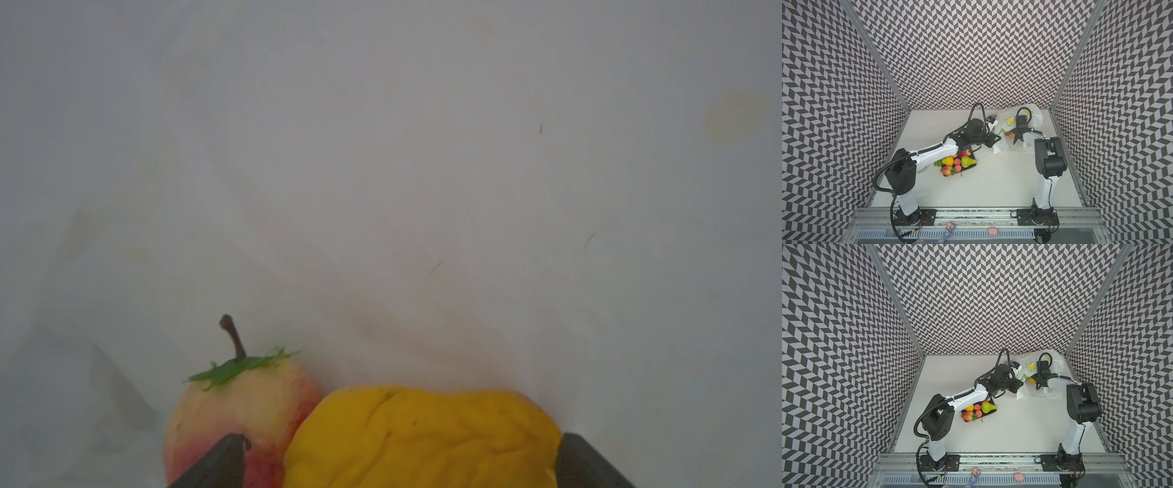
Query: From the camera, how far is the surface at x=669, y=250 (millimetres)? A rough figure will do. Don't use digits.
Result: one hundred twenty millimetres
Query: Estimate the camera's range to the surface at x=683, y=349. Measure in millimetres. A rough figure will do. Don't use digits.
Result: one hundred fourteen millimetres
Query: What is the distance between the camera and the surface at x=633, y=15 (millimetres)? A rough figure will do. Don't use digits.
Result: one hundred thirty-five millimetres
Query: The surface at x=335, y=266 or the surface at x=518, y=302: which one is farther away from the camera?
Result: the surface at x=335, y=266
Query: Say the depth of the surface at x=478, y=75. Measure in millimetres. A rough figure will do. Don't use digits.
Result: one hundred fifty-one millimetres
